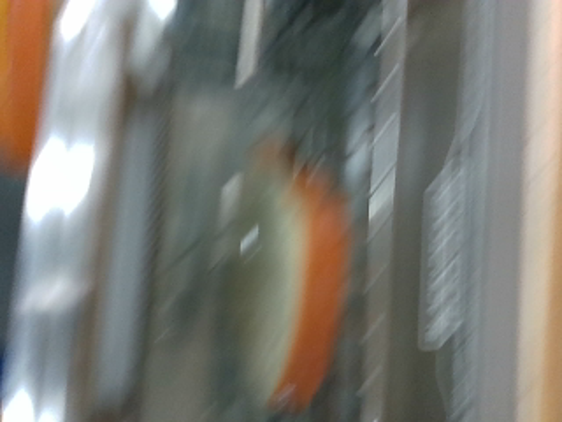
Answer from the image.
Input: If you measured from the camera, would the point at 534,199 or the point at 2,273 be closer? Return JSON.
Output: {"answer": "point at 534,199"}
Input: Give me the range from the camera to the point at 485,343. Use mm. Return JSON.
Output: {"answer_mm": 225}
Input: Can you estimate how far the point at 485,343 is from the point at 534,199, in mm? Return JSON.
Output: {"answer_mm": 64}
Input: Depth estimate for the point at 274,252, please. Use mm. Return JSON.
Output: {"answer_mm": 248}
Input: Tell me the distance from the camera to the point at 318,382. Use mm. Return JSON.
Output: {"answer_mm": 247}
